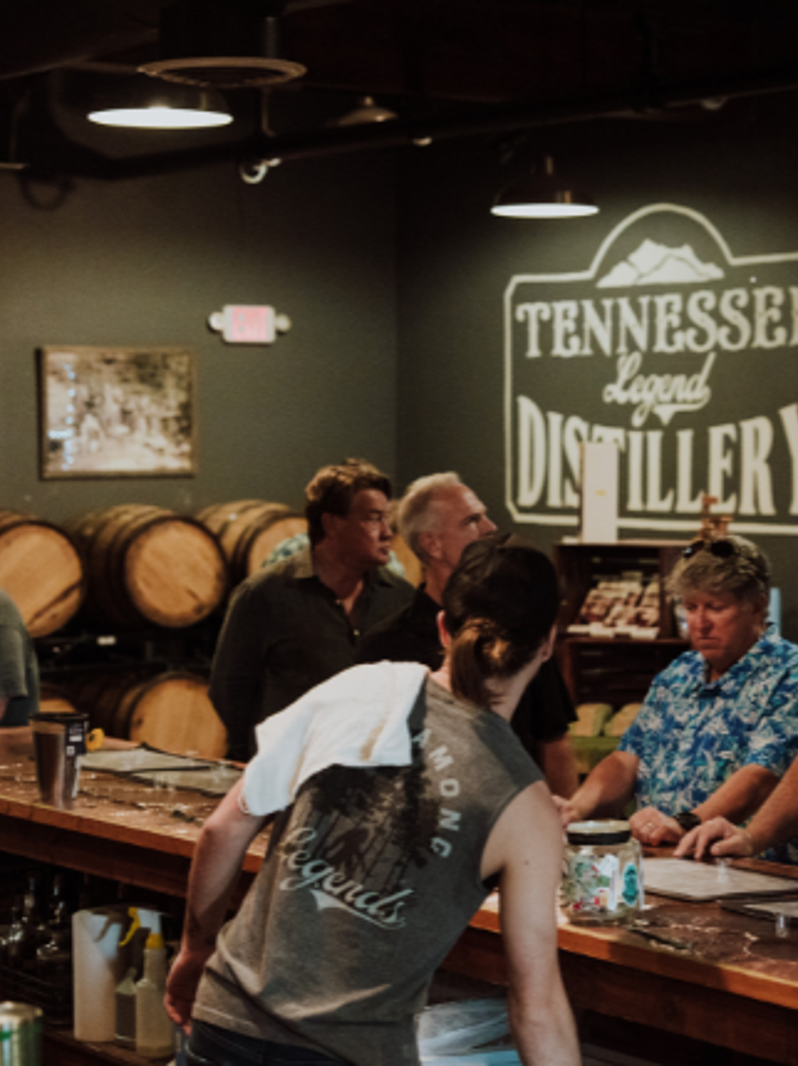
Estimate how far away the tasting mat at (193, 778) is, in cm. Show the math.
Opposite edges: (130, 776), (242, 776)
True size ≈ 27.2 cm
Size in the image = 242 − 130 = 112 px
Focal length ≈ 1900 px
Depth = focal length × true size / size in the image = 1900 × 27.2 / 112 = 461.4 cm
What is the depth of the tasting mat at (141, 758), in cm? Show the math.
Opposite edges: (85, 768), (218, 762)
True size ≈ 34.7 cm
Size in the image = √((218 − 85)² + (768 − 762)²) = 133 px
Depth = focal length × true size / size in the image = 1900 × 34.7 / 133 = 495.7 cm
